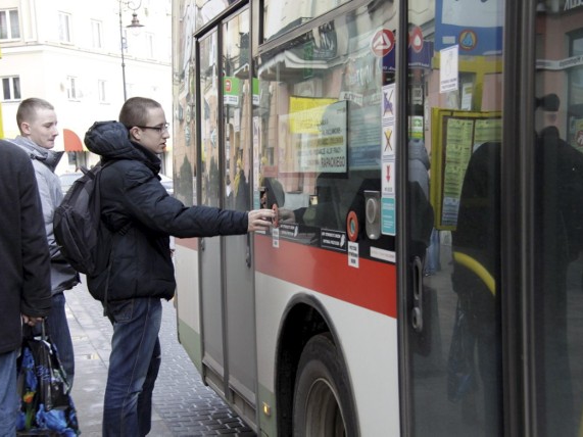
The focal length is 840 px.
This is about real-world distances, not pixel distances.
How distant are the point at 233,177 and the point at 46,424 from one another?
5.44 ft

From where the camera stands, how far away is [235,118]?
4.66 m

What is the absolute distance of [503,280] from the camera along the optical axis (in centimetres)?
213

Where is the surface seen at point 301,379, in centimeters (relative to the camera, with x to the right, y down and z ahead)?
(5, 71, 370)

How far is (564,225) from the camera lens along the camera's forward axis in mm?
1979

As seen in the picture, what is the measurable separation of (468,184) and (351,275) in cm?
84

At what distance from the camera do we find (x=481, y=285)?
2229mm

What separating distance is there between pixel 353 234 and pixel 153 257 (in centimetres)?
148

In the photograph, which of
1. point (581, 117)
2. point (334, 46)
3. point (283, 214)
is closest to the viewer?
point (581, 117)

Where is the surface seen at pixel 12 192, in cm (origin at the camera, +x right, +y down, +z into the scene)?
(-117, -11, 349)

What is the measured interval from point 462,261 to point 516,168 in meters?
0.34

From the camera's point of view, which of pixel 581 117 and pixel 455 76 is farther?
pixel 455 76

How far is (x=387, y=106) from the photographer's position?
8.85ft

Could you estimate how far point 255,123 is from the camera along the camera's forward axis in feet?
13.6

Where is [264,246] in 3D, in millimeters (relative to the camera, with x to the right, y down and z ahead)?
(-129, 137, 4061)

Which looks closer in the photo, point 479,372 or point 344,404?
point 479,372

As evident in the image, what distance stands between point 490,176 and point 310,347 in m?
1.60

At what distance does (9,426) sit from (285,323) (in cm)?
128

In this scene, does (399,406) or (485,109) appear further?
(399,406)

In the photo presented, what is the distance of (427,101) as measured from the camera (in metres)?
2.49

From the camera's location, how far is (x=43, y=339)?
415 centimetres

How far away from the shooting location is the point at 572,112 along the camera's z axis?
1943 millimetres

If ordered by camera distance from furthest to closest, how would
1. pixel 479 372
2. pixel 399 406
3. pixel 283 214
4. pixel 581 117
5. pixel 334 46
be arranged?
1. pixel 283 214
2. pixel 334 46
3. pixel 399 406
4. pixel 479 372
5. pixel 581 117
